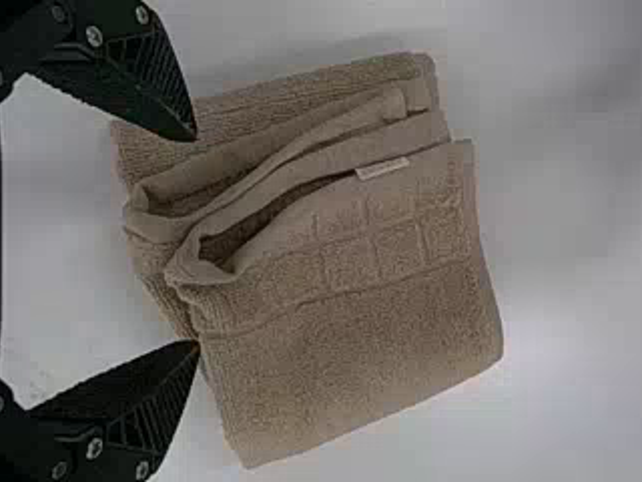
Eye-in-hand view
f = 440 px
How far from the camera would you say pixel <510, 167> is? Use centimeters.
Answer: About 28.5 cm
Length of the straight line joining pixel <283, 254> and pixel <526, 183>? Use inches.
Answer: About 7.1 in
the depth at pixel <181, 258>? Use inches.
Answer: About 7.7 in
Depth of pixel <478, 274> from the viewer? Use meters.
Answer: About 0.269 m
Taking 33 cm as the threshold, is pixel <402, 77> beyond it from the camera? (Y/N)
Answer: N
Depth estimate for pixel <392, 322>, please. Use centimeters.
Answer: About 25.6 cm
